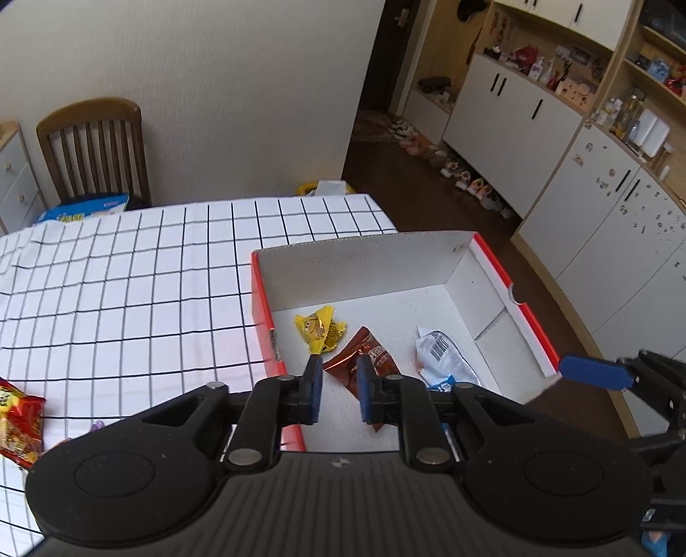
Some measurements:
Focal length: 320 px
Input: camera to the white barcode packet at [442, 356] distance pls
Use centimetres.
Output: Its depth is about 35.2 centimeters.
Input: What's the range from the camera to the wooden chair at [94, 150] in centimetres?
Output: 79.4 centimeters, roughly.
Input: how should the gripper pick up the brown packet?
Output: pinch it gently, without crushing it
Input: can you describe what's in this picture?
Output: a black two-fingered gripper hovers over a table with a checked cloth, where an open box holds a few small packets, with a wooden chair and white cabinets in the background.
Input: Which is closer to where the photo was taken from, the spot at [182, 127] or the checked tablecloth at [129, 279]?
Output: The checked tablecloth at [129, 279] is nearer the lens.
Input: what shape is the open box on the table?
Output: rectangular
